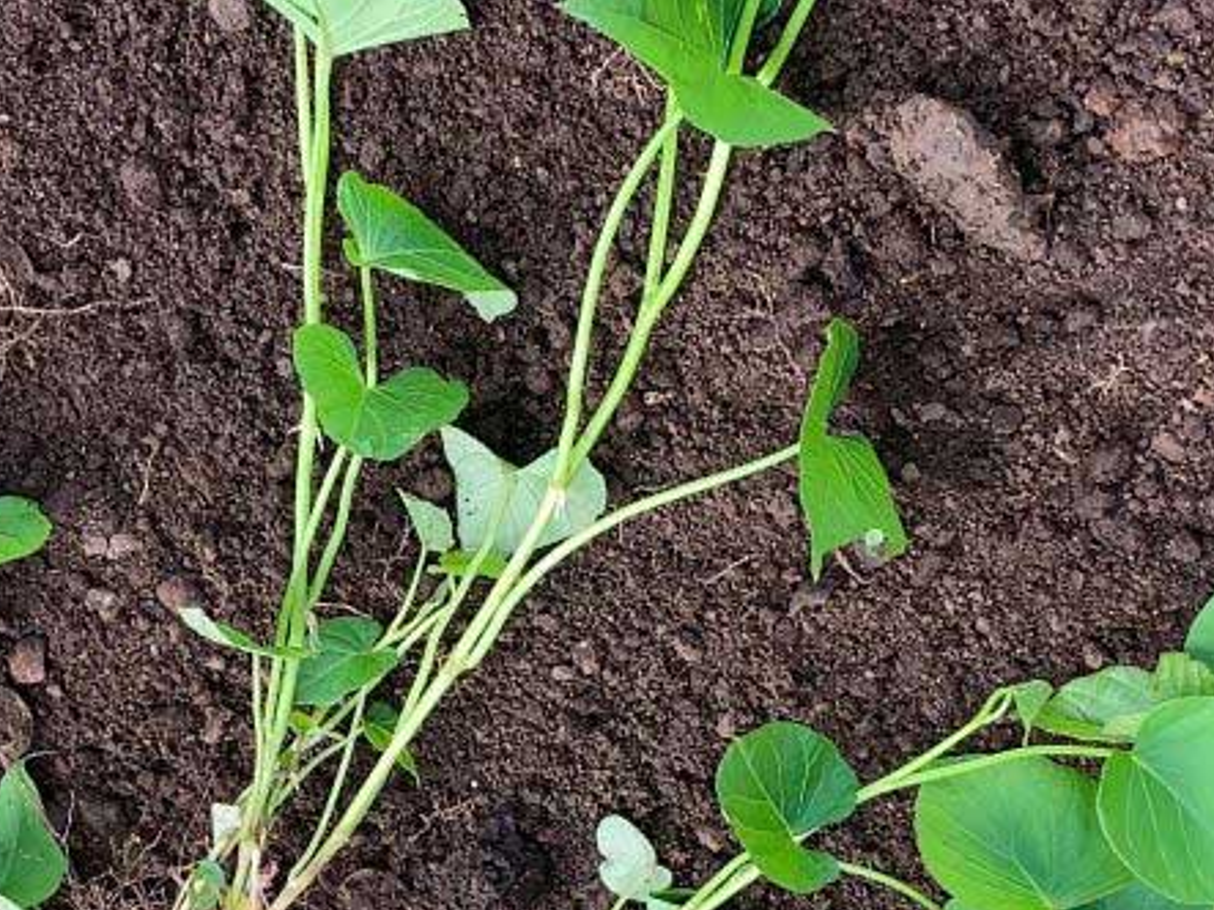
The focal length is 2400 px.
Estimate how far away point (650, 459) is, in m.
0.651
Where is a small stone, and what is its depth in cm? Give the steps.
Pixel: (963, 174)
Opposite edges: (897, 105), (1039, 256)
Size in the image = √((1039 − 897)² + (256 − 105)²) = 207 px
Actual size ≈ 5.4 cm
Depth = focal length × actual size ÷ size in the image = 2400 × 5.4 ÷ 207 = 62.6 cm
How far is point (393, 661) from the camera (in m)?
0.631
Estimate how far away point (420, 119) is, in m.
0.646
